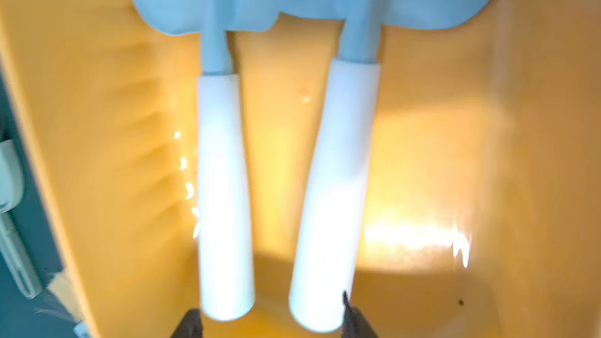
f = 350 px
**Question:** Figure out the distance from the fingertips to the yellow tub seen at (x=576, y=122). Give it in centimeters.
**Answer:** 9.0

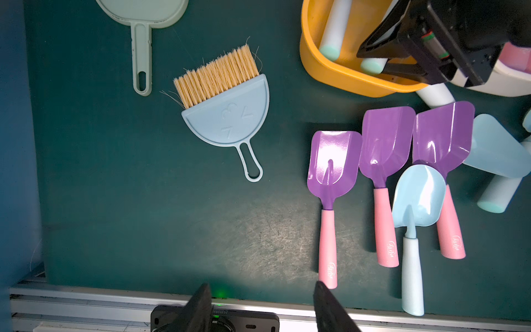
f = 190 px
**Question:** Figure out the distance from the fingertips to the pale blue shovel seen at (x=417, y=196). Give it in centimeters.
**Answer:** 27.7

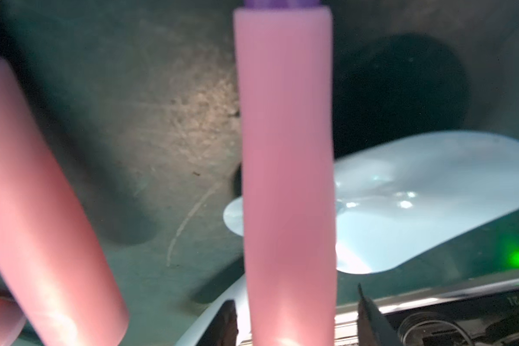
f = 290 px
**Question:** Figure out the distance from the fingertips to the pale blue shovel seen at (x=438, y=190). Give it in centimeters.
**Answer:** 6.0

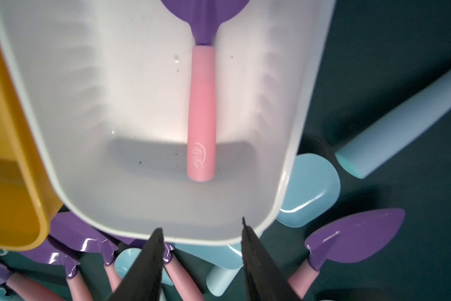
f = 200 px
**Question:** Figure out the distance from the fingertips to the pink handle seen at (x=202, y=112). Give it in centimeters.
**Answer:** 8.6

